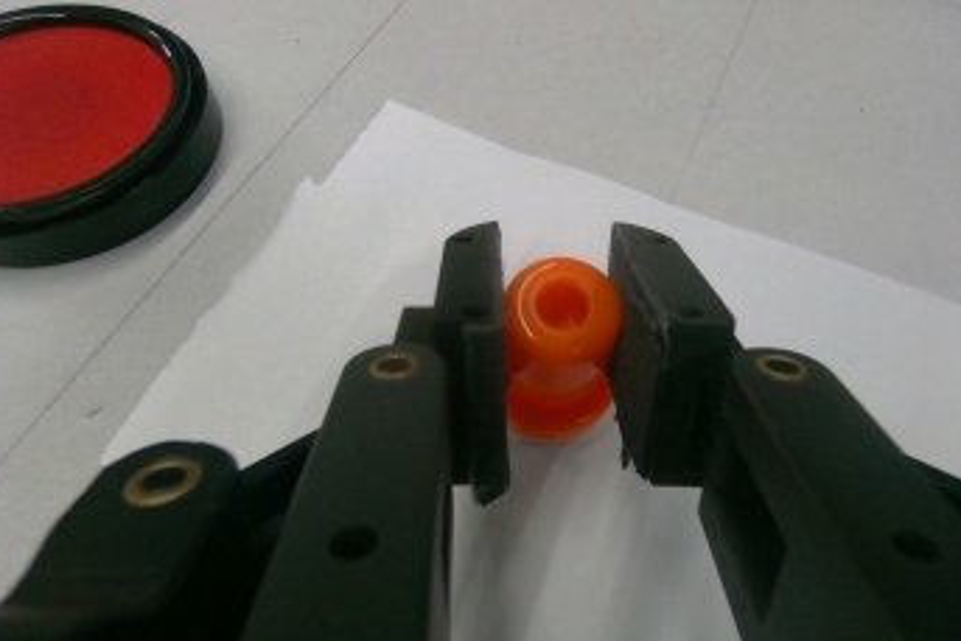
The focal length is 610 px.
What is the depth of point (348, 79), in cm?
15.7
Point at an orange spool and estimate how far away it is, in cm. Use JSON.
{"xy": [558, 298], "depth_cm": 10.1}
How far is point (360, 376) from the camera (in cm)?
7.3
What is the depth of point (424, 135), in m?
0.148
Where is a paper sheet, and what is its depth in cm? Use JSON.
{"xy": [584, 592], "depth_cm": 10.1}
